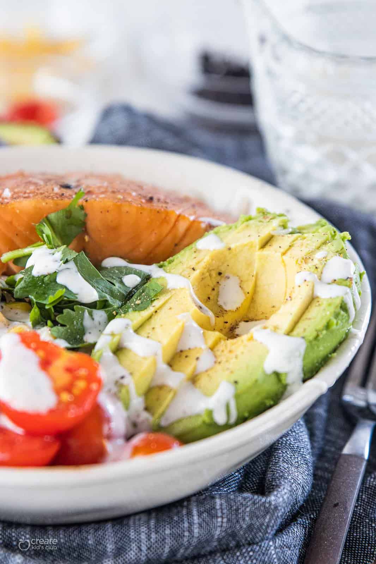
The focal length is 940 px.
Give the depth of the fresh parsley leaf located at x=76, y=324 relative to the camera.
approx. 14.4 inches
